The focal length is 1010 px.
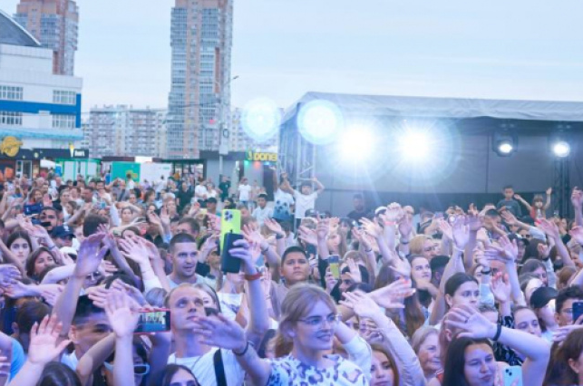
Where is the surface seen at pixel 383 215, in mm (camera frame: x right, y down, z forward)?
(951, 231, 10421)

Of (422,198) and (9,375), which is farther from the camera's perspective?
(422,198)

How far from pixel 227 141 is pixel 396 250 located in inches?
2771

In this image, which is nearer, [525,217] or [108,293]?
[108,293]

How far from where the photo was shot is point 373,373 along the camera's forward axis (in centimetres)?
510

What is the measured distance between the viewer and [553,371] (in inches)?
196

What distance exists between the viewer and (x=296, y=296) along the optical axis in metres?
4.54

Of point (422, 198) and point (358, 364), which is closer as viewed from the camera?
point (358, 364)

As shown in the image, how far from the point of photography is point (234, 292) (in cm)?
772

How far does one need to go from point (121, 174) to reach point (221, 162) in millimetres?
6892

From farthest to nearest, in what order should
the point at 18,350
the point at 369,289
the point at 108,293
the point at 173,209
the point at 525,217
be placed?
the point at 525,217 → the point at 173,209 → the point at 369,289 → the point at 18,350 → the point at 108,293

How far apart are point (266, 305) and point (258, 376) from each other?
0.94 meters

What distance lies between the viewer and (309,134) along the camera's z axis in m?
21.1

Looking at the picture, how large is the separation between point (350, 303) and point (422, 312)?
2536 millimetres

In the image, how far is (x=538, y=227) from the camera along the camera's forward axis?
1161 cm

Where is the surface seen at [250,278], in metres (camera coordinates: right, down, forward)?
(-0.21, 0.44, 5.28)

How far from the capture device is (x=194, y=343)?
5.10m

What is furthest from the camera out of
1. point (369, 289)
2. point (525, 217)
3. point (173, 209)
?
point (525, 217)

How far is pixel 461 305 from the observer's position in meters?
4.94

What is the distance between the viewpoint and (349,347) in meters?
4.87

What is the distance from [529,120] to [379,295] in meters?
16.7

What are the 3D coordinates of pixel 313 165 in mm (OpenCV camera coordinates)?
(452, -572, 20785)

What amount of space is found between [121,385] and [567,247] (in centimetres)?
887
